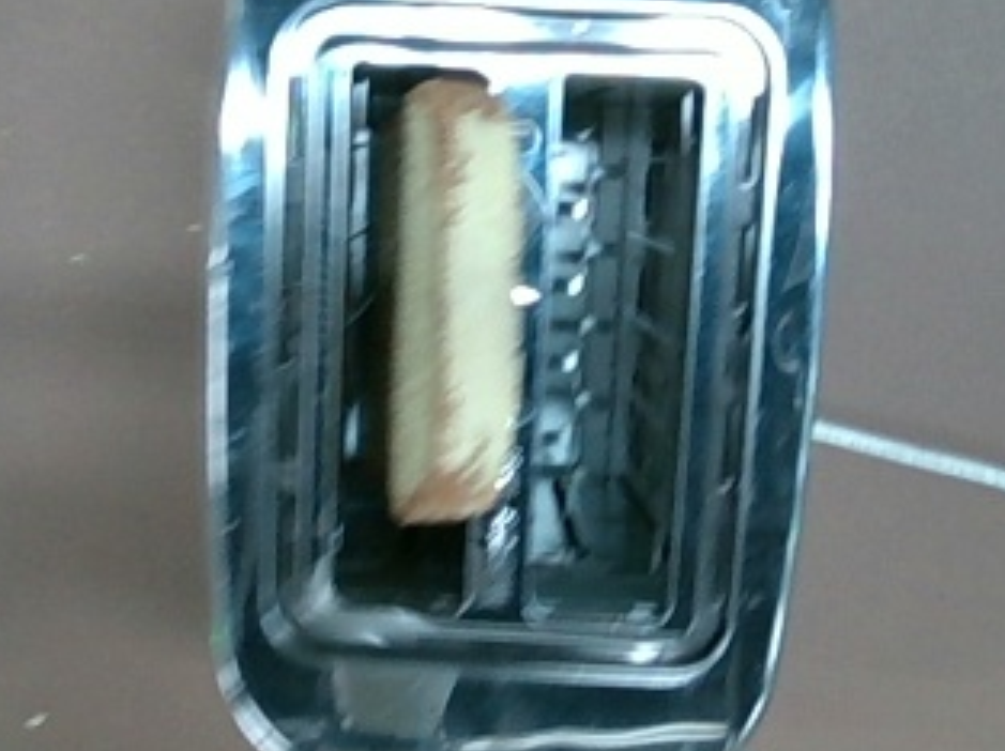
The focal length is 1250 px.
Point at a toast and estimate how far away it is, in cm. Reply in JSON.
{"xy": [451, 303], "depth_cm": 28.7}
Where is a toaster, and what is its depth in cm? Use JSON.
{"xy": [518, 389], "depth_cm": 29.9}
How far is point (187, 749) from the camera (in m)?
0.516
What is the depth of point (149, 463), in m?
0.501
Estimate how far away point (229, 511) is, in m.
0.321
